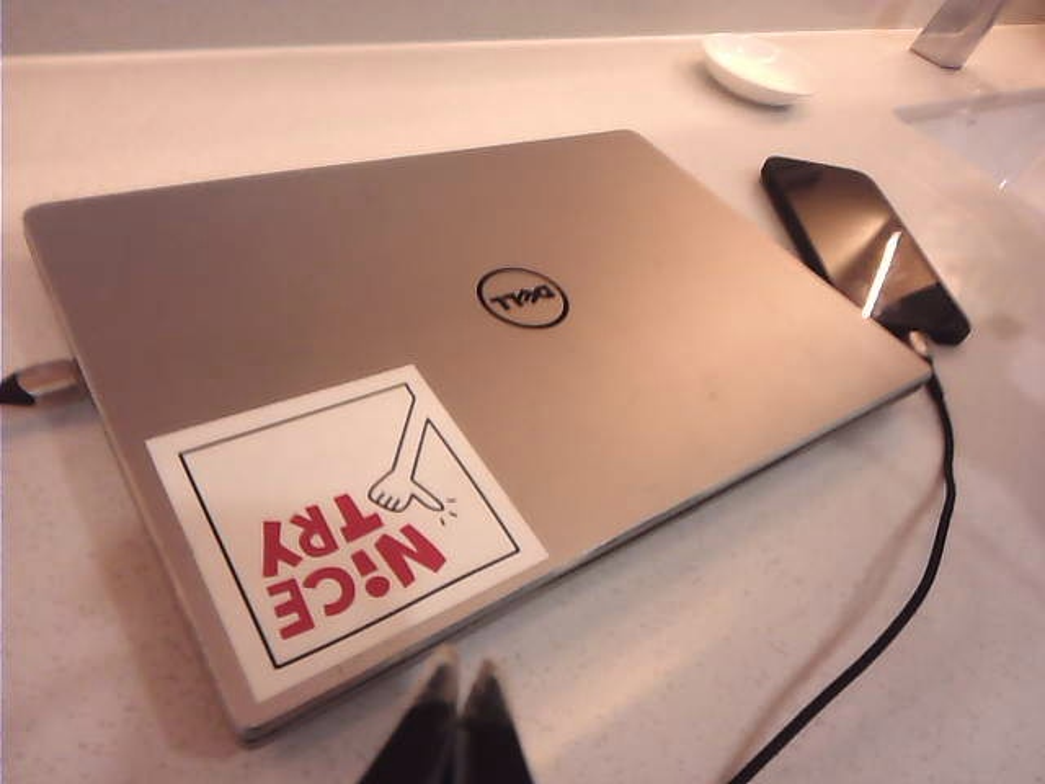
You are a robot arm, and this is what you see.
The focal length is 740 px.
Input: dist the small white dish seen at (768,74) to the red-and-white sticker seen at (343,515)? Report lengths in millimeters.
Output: 559 mm
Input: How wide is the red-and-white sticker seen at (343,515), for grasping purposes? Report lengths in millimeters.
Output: 90 mm
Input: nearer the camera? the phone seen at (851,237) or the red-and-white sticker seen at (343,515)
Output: the red-and-white sticker
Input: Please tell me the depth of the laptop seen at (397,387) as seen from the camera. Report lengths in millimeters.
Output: 264 mm
